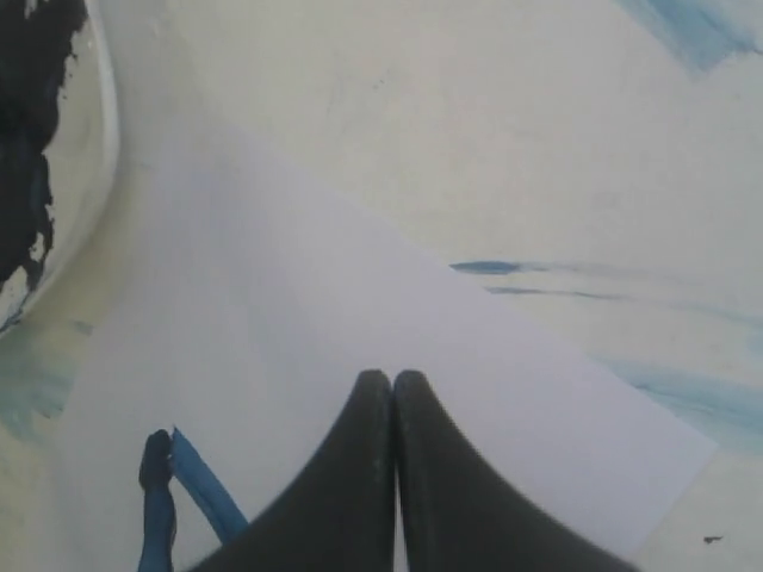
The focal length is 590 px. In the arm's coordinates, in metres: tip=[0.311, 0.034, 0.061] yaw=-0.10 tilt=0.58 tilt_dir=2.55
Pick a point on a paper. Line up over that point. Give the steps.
Paper: at (271, 291)
Going straight down, the gripper lands at: (469, 370)
Gap right in the image ~ -0.069 m
Gap up in the image ~ 0.015 m
Image right, in the arm's axes = (cos(yaw), sin(yaw)) = (cos(-0.10), sin(-0.10)) = (0.995, -0.100)
Image up, in the arm's axes = (-sin(yaw), cos(yaw)) = (0.100, 0.995)
Move = gap right * image right + gap up * image up = -0.069 * (0.995, -0.100) + 0.015 * (0.100, 0.995) = (-0.067, 0.022) m
New position = tip + move = (0.311, 0.034) + (-0.067, 0.022) = (0.244, 0.056) m
Length of the move = sqrt((-0.067)**2 + 0.022**2) = 0.071 m
Lined up to begin with (within 0.02 m)? 0.071 >= 0.02, so no
